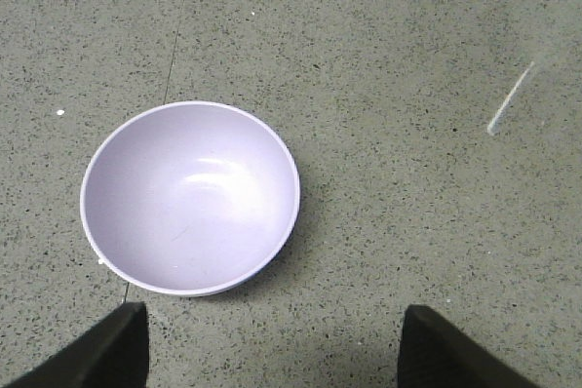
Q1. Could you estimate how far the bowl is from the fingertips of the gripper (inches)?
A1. 9.4 inches.

